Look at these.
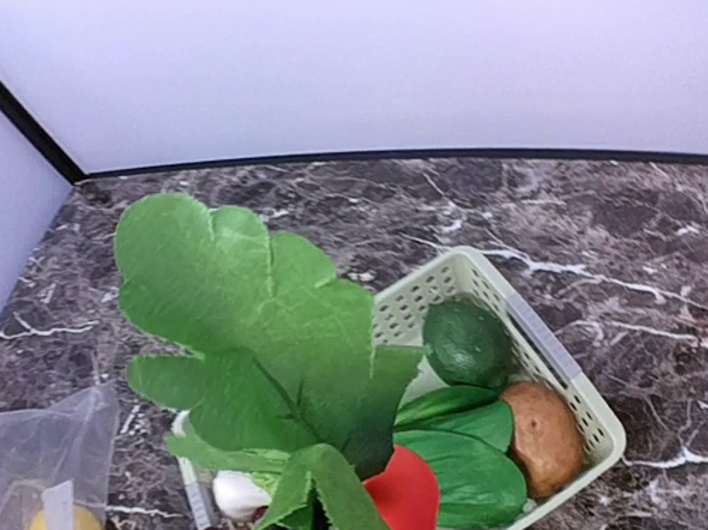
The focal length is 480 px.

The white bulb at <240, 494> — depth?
roughly 33.4 centimetres

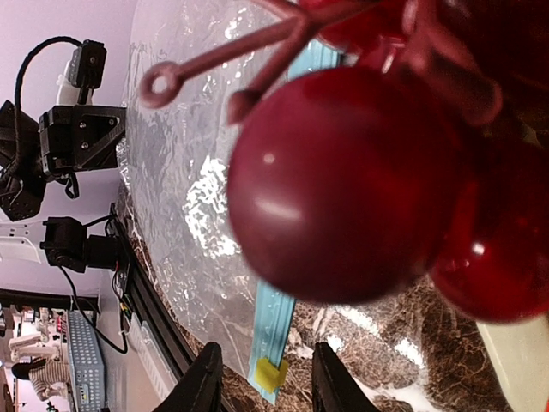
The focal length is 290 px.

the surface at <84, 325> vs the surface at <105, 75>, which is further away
the surface at <84, 325>

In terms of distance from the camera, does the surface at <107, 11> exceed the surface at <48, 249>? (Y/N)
Y

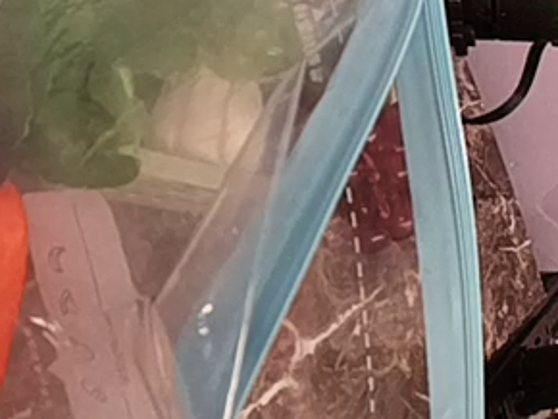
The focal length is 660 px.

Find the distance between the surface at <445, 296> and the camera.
roughly 13.6 centimetres

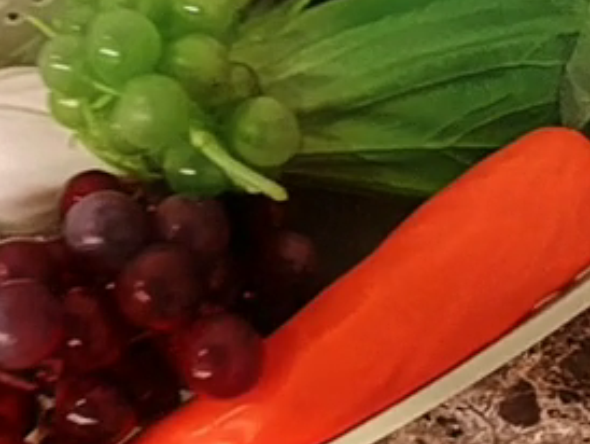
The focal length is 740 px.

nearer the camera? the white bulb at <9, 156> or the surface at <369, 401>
the surface at <369, 401>

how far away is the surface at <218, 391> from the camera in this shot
roughly 16.4 centimetres

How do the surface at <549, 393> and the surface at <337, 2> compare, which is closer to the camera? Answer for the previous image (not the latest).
the surface at <337, 2>

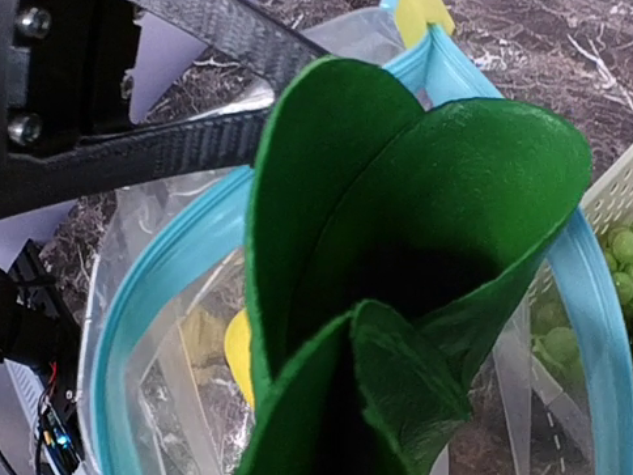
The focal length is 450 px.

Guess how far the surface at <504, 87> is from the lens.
roughly 36.9 centimetres

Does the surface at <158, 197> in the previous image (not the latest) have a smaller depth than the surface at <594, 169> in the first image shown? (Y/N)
Y

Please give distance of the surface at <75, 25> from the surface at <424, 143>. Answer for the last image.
roughly 7.4 centimetres

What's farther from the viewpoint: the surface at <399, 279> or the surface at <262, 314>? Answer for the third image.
the surface at <399, 279>

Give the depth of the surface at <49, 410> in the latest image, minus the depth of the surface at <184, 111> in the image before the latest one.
22.8 centimetres

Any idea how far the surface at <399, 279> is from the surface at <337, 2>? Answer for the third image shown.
roughly 41.2 centimetres

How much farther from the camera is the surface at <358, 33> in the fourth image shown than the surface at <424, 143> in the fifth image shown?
13.0 centimetres

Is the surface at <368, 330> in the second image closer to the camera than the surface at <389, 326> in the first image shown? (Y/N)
Y

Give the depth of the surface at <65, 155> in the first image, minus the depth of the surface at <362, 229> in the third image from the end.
34.9 centimetres

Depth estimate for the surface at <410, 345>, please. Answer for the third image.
roughly 50.1 centimetres

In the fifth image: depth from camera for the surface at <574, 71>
roughly 34.7 centimetres

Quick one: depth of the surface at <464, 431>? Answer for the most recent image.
roughly 25.7 centimetres

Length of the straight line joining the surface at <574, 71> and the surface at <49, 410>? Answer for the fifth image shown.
roughly 62.8 centimetres

